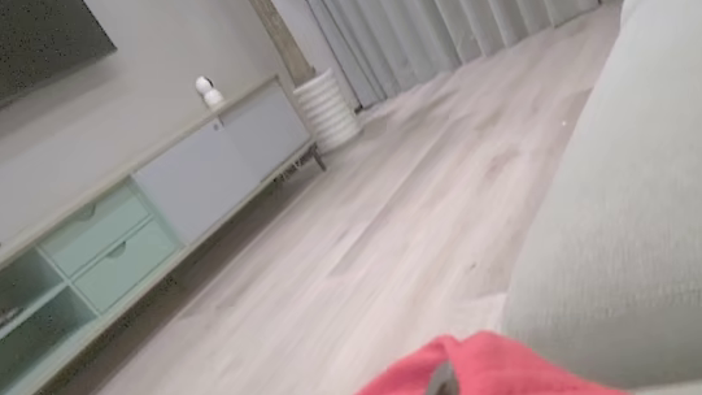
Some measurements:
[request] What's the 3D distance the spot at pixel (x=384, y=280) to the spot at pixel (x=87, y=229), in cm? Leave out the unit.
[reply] 114
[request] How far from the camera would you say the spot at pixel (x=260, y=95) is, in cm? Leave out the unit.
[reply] 318
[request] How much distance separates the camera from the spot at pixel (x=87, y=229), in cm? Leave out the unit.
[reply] 235
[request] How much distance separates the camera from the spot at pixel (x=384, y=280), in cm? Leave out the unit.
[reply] 175
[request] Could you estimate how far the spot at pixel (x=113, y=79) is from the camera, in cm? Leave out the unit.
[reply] 308
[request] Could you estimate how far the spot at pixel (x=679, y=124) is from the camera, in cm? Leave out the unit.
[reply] 67
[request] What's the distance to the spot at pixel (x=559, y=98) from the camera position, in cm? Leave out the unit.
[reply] 239
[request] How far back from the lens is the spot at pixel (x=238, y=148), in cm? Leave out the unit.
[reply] 297
